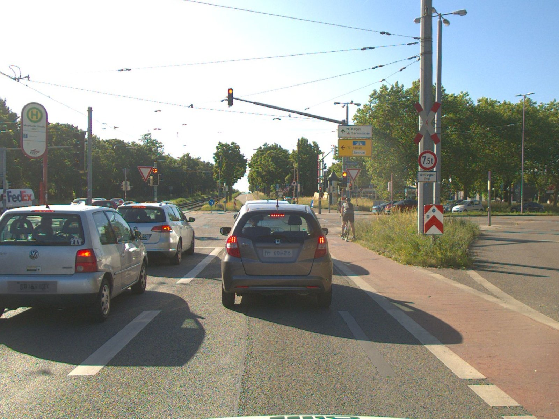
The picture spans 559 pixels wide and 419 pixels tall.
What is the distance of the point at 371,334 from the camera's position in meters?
6.74

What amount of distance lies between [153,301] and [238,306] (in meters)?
1.45

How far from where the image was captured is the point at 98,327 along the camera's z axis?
22.8 ft

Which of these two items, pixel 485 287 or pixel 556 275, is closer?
pixel 485 287

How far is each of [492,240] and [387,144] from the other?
54718 mm

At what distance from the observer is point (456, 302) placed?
29.6 feet

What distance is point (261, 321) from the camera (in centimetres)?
743

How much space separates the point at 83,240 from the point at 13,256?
83 centimetres

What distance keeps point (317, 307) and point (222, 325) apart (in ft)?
5.46

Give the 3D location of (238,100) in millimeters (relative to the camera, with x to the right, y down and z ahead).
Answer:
(-2135, -5435, 29398)

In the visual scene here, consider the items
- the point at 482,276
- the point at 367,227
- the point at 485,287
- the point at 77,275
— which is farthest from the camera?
the point at 367,227

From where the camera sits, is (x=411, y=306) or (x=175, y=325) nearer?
(x=175, y=325)

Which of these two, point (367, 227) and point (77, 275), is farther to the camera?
point (367, 227)

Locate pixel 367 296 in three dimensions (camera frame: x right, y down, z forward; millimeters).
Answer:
(1477, 1388, 9446)

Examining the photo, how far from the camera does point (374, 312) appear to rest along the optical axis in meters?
8.08

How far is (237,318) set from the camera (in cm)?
764

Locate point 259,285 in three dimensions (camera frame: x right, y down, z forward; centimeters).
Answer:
(-29, 104, 806)

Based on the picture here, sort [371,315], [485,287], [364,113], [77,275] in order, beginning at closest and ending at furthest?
[77,275]
[371,315]
[485,287]
[364,113]

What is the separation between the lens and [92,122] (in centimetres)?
1644

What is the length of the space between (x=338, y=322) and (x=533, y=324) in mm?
2559

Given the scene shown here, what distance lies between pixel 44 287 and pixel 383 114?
249 feet

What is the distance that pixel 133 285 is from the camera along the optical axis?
8905 millimetres

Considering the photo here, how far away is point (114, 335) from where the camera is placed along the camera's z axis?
6.58 meters
